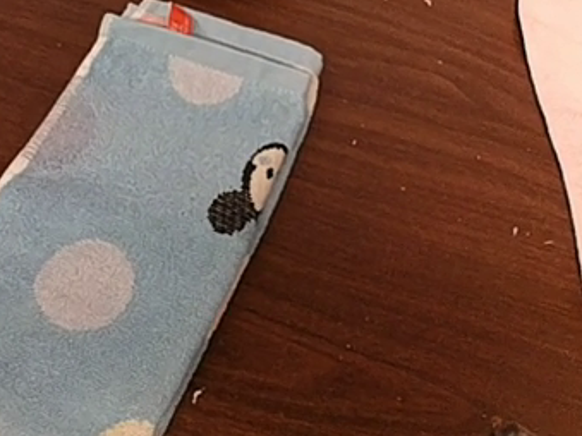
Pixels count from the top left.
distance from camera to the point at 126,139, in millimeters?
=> 288 mm.
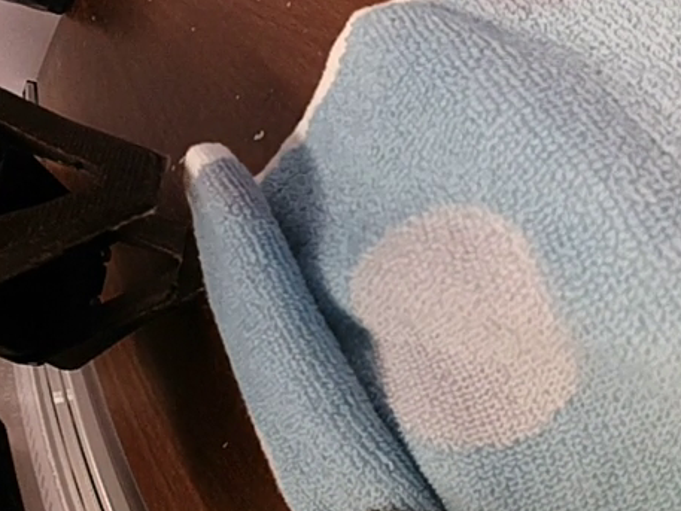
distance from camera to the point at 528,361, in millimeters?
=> 75 mm.
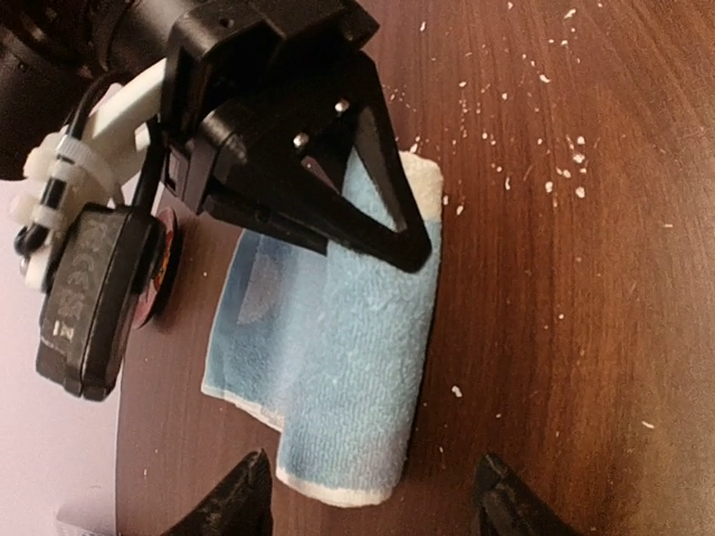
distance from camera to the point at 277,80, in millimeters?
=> 96 mm.
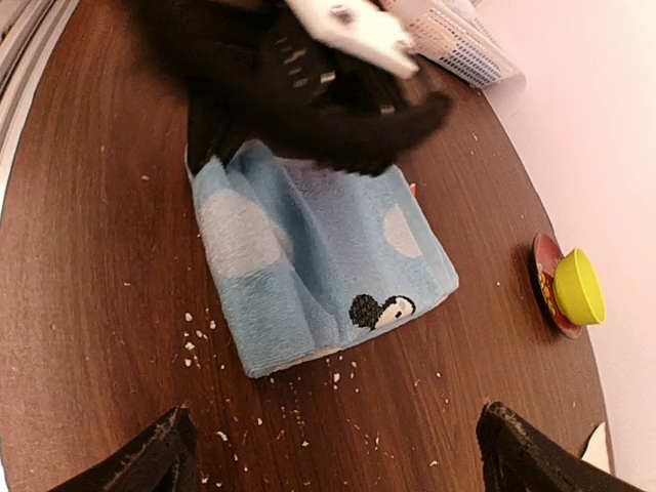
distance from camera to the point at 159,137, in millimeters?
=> 194 mm.
